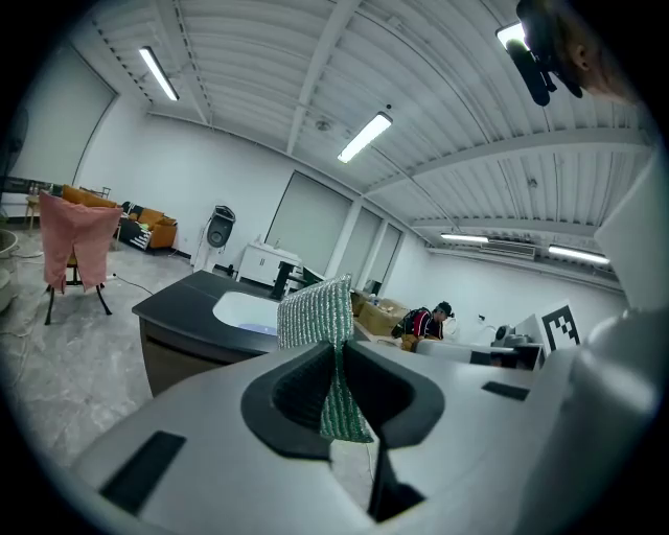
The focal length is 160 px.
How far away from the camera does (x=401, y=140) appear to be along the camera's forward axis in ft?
5.56

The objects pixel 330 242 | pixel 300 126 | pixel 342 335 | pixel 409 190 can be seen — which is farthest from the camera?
pixel 330 242

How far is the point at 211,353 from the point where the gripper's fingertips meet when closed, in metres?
0.40

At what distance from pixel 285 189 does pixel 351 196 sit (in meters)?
1.52

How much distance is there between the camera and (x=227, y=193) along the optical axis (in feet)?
8.31

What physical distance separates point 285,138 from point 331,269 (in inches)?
113.79

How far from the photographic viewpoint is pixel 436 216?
3.24 meters

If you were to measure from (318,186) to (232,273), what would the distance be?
2560mm

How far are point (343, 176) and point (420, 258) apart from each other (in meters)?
3.33

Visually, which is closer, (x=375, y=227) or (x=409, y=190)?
(x=409, y=190)

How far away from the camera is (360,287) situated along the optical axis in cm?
399.1

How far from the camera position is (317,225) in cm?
344.2

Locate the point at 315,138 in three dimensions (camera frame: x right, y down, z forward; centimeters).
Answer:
(-34.7, -220.1, 226.0)

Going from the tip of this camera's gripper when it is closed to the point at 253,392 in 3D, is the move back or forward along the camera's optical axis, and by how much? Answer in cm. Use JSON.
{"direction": "back", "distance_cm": 6.0}

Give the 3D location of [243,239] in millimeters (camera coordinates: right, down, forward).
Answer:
(-1803, -522, 2806)

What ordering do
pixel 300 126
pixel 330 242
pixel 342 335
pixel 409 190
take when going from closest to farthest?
pixel 342 335 < pixel 300 126 < pixel 409 190 < pixel 330 242

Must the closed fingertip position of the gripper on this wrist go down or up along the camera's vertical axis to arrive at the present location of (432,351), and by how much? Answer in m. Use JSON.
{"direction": "down", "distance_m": 0.033}

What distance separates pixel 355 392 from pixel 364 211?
13.272ft

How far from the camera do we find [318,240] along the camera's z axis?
11.520 ft

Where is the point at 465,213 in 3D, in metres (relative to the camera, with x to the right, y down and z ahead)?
(2.608, -1.060, 2.548)

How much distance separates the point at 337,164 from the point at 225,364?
3.45 metres

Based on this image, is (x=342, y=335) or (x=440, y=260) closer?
(x=342, y=335)

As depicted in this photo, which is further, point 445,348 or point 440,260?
point 440,260

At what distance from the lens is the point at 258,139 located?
93.98 inches

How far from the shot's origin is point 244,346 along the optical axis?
0.34 m

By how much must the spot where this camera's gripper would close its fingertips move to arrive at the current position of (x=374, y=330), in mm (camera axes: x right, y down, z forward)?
(709, 1123, 2609)

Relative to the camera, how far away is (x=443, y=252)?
162.39 inches
